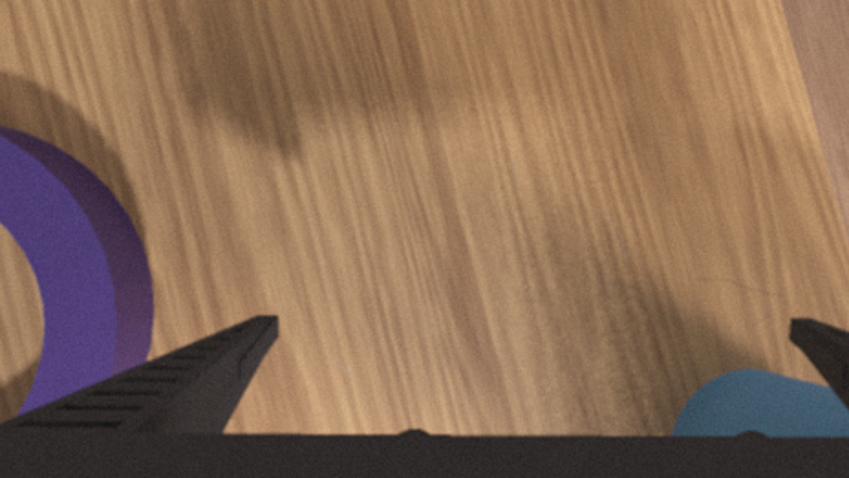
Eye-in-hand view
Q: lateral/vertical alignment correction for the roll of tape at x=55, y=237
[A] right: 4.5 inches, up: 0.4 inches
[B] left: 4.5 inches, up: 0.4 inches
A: B
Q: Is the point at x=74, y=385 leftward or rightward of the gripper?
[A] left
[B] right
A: A
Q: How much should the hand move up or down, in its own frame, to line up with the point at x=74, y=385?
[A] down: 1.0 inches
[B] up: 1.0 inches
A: A
